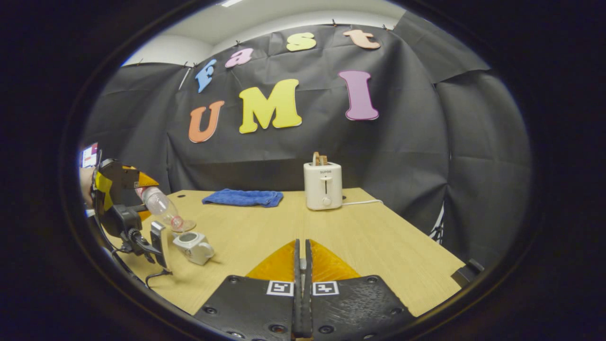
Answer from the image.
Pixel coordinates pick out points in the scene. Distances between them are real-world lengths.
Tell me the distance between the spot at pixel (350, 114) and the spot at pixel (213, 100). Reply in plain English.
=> Looks like 0.91 meters.
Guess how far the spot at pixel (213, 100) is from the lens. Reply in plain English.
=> I'd say 0.80 meters.
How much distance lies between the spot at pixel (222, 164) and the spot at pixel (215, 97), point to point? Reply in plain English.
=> Best guess: 0.56 meters.
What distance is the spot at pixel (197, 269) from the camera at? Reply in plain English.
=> I'd say 0.17 meters.
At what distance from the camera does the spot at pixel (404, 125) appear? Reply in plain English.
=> Close to 0.58 meters.
